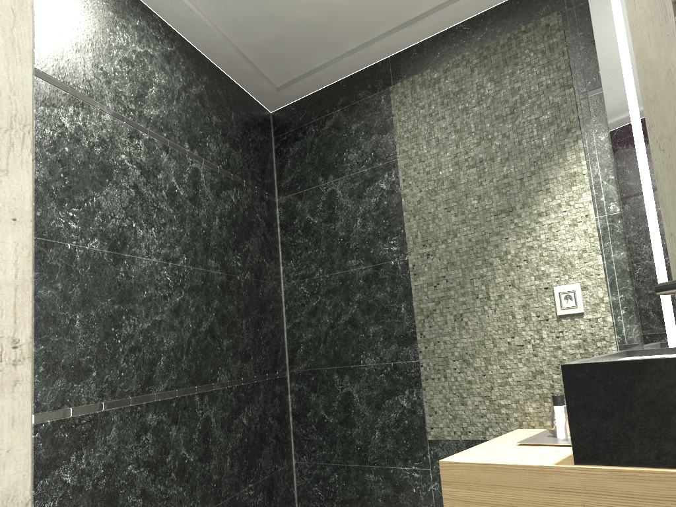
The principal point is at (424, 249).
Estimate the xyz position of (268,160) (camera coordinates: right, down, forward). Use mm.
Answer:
(-1016, -576, 3755)

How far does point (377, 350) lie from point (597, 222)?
1.41m

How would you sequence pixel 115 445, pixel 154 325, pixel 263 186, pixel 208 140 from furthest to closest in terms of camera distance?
1. pixel 263 186
2. pixel 208 140
3. pixel 154 325
4. pixel 115 445

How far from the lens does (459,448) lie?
286 cm

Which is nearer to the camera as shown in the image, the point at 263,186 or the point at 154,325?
the point at 154,325

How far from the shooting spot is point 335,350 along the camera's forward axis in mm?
3402

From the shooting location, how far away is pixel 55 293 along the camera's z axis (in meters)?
1.89

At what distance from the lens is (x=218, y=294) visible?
2919 mm

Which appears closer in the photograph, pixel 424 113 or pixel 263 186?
pixel 424 113

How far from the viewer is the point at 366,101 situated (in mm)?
3390

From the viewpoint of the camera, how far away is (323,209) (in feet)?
11.6

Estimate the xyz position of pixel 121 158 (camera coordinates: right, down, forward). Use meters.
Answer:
(-1.21, -0.36, 2.30)

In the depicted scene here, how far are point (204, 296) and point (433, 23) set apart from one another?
1.80m

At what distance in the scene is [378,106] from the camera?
131 inches

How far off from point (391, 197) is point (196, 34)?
1.28 meters

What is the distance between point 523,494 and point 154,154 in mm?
2048

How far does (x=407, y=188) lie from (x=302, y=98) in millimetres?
1099

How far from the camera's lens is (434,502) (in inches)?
115

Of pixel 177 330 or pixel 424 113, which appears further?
pixel 424 113

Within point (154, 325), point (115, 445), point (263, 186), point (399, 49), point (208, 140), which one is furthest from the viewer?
point (263, 186)

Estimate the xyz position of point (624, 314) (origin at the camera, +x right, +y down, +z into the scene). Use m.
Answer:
(0.84, 0.27, 2.43)

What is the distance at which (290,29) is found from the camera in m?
2.98

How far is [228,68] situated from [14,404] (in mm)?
3111
